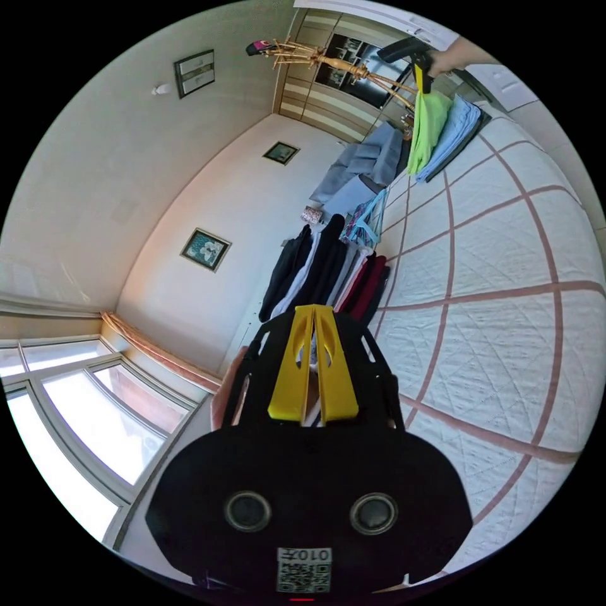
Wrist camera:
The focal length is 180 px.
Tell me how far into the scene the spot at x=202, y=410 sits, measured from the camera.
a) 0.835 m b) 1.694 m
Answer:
b) 1.694 m
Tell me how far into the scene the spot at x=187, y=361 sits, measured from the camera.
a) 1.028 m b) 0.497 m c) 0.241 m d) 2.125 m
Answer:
d) 2.125 m
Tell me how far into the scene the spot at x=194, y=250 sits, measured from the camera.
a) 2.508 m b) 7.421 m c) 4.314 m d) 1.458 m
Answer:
a) 2.508 m
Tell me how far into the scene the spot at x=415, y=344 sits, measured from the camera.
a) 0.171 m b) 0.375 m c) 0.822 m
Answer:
b) 0.375 m
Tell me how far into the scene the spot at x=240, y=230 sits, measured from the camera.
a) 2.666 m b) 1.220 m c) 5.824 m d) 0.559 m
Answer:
a) 2.666 m
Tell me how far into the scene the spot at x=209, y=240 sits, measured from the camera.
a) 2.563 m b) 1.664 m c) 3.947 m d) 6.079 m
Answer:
a) 2.563 m
